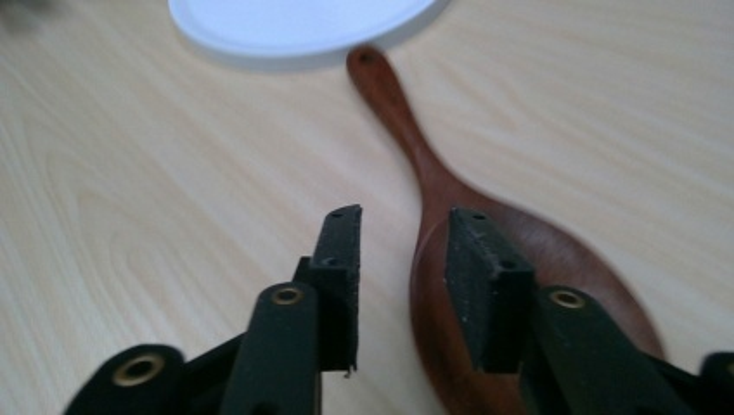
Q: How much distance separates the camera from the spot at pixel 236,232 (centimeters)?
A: The spot at pixel 236,232 sits about 17.1 centimeters away.
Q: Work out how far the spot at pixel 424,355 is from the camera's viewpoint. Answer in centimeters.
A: The spot at pixel 424,355 sits about 12.0 centimeters away.
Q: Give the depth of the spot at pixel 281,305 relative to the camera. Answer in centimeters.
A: Around 6.7 centimeters.
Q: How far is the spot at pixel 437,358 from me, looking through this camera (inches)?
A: It's roughly 4.4 inches from the lens.
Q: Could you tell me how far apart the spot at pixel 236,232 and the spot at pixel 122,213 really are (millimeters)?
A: About 63 millimeters apart.
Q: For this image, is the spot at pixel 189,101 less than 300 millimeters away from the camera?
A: Yep.
